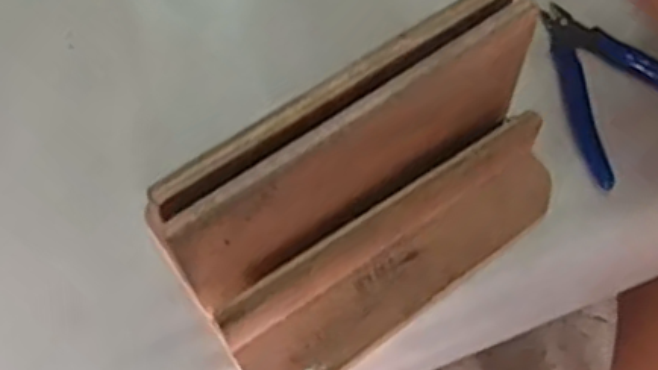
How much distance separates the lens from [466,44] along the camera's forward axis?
38.4 centimetres

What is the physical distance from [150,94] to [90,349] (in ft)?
0.523

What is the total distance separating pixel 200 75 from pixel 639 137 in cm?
26.4

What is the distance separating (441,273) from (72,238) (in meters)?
0.206

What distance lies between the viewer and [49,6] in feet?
1.718

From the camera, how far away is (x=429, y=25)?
387 mm

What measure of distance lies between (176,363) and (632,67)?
0.312 metres

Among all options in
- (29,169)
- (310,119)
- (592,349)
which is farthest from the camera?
(592,349)

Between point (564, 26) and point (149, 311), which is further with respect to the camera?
point (564, 26)

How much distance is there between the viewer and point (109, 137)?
1.642 ft

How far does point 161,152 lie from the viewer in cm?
50.1

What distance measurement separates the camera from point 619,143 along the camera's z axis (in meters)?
0.480

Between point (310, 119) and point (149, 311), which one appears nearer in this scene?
point (310, 119)

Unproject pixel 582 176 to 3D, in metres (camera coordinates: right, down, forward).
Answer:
(0.142, -0.005, 0.473)

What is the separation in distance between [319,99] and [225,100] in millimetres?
162

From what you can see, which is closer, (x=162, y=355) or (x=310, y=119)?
(x=310, y=119)

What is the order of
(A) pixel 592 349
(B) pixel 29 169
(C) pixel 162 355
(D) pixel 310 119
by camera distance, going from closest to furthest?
(D) pixel 310 119
(C) pixel 162 355
(B) pixel 29 169
(A) pixel 592 349

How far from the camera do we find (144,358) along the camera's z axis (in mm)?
442

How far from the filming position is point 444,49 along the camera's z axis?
14.97 inches

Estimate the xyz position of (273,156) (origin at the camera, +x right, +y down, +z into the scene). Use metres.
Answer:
(-0.024, -0.012, 0.360)

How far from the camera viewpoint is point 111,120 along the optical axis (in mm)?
505

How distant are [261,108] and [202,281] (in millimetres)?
161

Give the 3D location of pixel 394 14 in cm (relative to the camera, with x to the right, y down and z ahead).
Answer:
(4.2, -10.8, 53.3)
